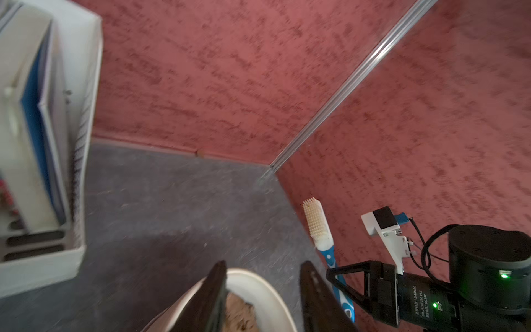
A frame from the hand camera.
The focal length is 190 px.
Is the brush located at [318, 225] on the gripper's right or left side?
Right

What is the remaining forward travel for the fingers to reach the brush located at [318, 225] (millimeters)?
204 mm

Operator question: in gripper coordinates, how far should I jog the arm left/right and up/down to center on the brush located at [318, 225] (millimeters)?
Right: 103 mm, then down: 167 mm

